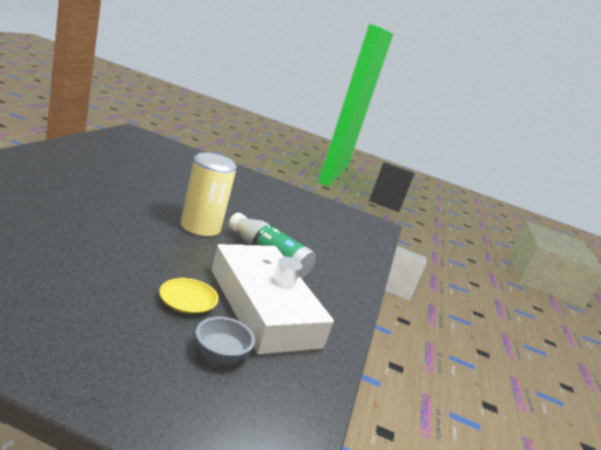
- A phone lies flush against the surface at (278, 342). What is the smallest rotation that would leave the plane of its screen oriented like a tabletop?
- roughly 90 degrees
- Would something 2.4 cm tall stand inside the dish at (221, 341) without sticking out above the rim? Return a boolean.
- false
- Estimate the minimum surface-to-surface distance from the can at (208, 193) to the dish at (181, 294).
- roughly 14.7 cm
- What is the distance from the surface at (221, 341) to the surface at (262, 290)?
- roughly 8.6 cm
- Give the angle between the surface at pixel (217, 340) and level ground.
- roughly 0 degrees
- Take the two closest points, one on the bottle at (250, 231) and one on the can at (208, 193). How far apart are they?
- roughly 1.0 cm
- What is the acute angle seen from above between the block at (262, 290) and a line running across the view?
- roughly 63 degrees
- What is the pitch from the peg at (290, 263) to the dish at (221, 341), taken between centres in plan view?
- roughly 12.5 cm
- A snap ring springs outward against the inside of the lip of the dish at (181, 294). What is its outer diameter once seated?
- roughly 6.7 cm
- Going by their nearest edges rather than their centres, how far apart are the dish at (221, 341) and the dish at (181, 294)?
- roughly 2.8 cm
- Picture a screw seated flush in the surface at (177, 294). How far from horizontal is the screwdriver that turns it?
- roughly 89 degrees
